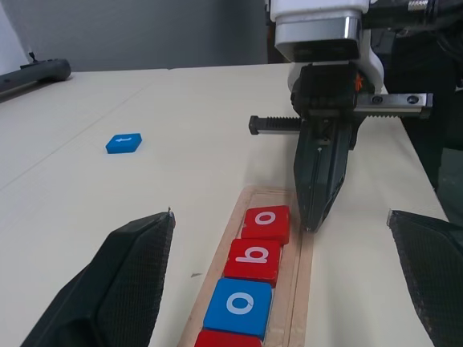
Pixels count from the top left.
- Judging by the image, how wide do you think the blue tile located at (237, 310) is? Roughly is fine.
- ~28 mm
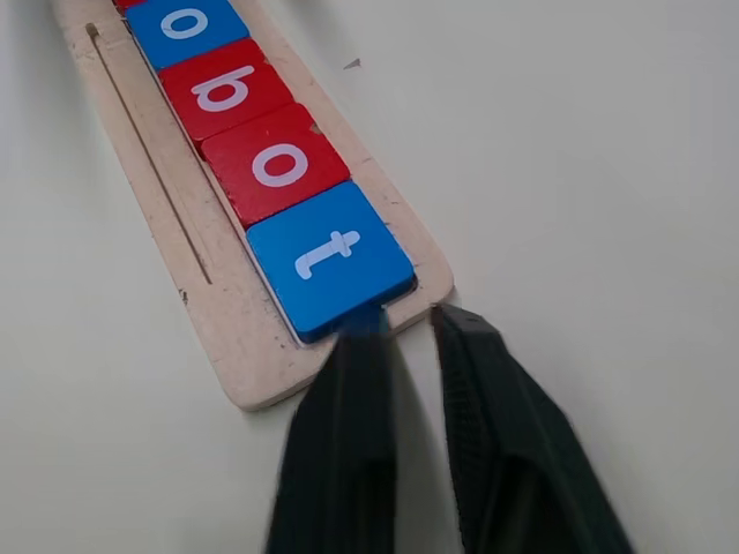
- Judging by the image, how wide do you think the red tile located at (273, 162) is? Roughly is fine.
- ~30 mm
